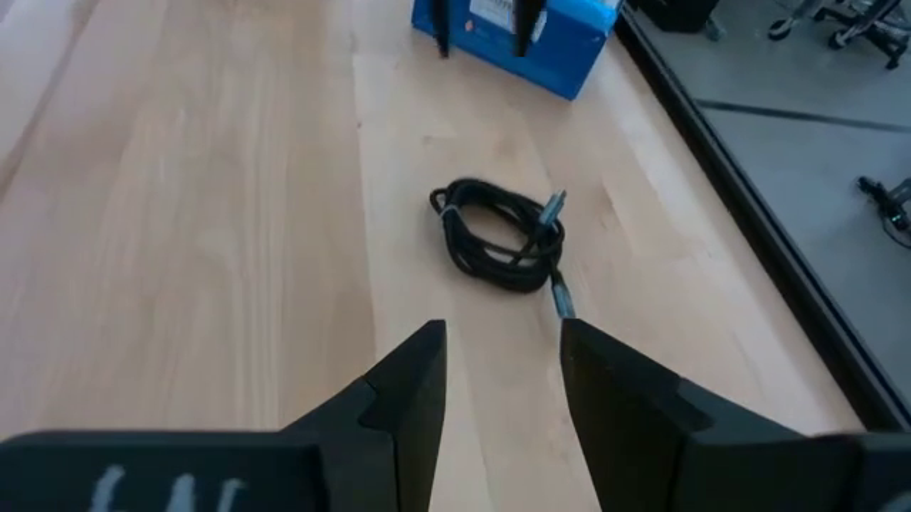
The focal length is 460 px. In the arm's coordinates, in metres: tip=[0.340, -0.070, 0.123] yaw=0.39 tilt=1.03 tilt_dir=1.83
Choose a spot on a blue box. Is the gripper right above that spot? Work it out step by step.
Blue box: at (574, 26)
Where the gripper would land: (415, 466)
Gap right in the picture ~ 0.101 m
Gap up in the picture ~ 0.320 m
Picture right, in the arm's axes = (cos(yaw), sin(yaw)) = (cos(0.39), sin(0.39)) = (0.925, 0.380)
Picture up, in the arm's axes = (-sin(yaw), cos(yaw)) = (-0.380, 0.925)
Move = gap right * picture right + gap up * picture up = 0.101 * (0.925, 0.380) + 0.320 * (-0.380, 0.925) = (-0.028, 0.334) m
New position = tip + move = (0.340, -0.070) + (-0.028, 0.334) = (0.312, 0.264) m
Length of the move = sqrt((-0.028)**2 + 0.334**2) = 0.335 m
Lined up (within 0.02 m)? 0.335 >= 0.02, so no
